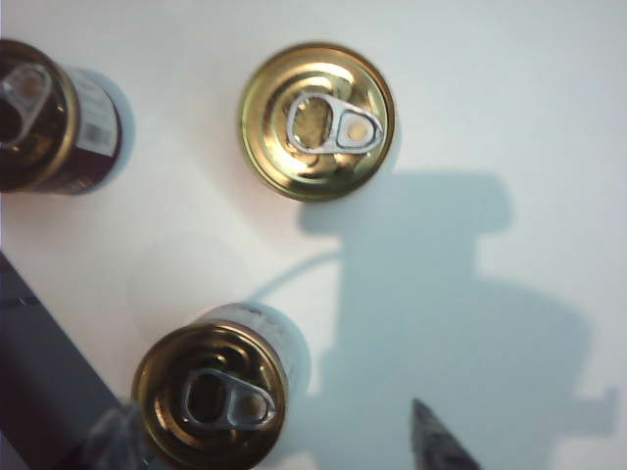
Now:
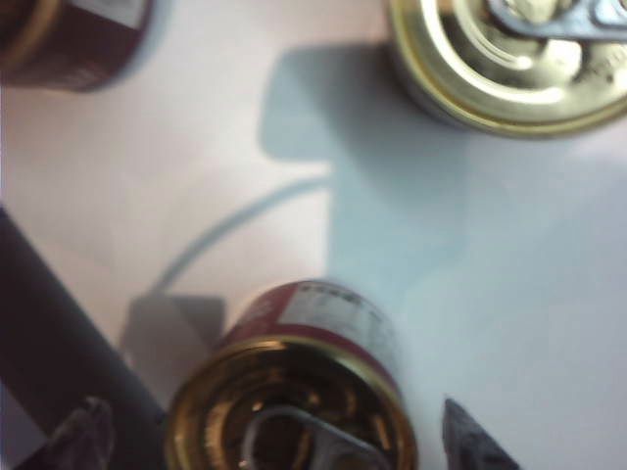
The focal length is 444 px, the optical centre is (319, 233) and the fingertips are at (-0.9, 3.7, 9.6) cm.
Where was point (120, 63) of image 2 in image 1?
[101, 176]
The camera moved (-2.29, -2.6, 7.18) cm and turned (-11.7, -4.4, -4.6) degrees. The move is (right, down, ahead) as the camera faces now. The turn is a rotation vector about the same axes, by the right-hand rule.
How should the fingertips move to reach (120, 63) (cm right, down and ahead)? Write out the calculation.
Match in image 1: (101, 176)
Lens distortion: small, but the point shifts too little to triangulate reliably
Estimated depth ≈ 11.4 cm
Right of the camera = (x − centre x) × depth / focal length = (120 − 319) × 11.4 / 444 = -5.1 cm
Down from the camera = (y − centre y) × depth / focal length = (63 − 233) × 11.4 / 444 = -4.4 cm
From the fingertips = (right, down, depth) − fingertips = (-5.1, -4.4, 11.4) − (-0.9, 3.7, 9.6) = (-4.2, -8.1, 1.8) cm
Between the fingers? no
